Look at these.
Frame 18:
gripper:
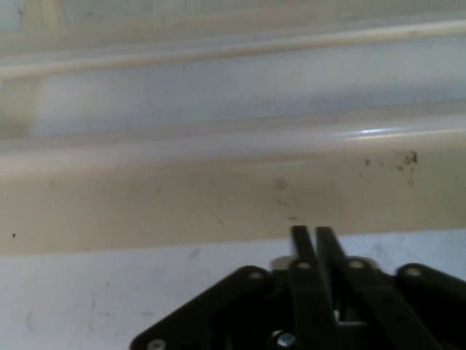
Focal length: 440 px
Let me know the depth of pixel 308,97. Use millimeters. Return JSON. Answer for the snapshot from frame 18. {"result_mm": 343}
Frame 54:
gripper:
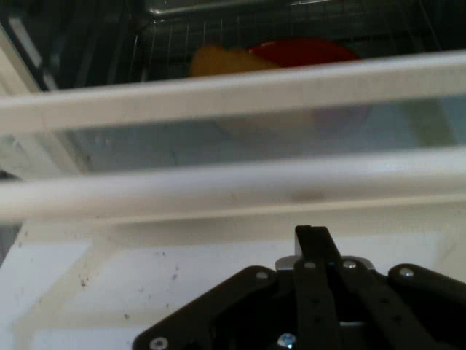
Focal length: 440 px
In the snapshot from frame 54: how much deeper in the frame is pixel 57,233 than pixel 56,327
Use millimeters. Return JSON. {"result_mm": 68}
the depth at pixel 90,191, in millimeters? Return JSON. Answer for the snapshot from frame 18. {"result_mm": 336}
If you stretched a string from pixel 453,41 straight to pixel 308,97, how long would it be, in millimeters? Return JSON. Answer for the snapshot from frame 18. {"result_mm": 121}
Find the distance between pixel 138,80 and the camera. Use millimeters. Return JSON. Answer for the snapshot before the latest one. {"result_mm": 366}
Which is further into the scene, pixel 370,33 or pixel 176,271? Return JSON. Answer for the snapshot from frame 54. {"result": "pixel 370,33"}
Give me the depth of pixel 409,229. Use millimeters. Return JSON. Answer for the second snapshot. {"result_mm": 452}
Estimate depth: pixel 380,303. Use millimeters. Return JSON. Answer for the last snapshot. {"result_mm": 110}
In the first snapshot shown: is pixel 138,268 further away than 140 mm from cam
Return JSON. {"result": true}
